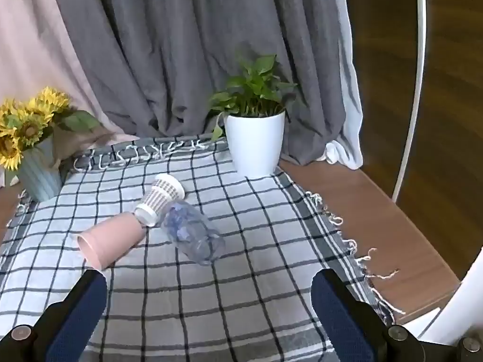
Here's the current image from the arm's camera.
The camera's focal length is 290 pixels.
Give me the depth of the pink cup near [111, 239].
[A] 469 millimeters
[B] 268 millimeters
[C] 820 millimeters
A
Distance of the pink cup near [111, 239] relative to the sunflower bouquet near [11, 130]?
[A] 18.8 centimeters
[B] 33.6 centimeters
B
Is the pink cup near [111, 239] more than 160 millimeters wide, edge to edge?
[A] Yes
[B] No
B
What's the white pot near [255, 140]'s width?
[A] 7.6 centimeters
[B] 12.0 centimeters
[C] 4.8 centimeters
B
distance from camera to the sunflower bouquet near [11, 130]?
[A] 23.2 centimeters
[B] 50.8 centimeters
B
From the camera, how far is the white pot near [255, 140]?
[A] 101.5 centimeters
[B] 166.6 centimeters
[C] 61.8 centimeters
C
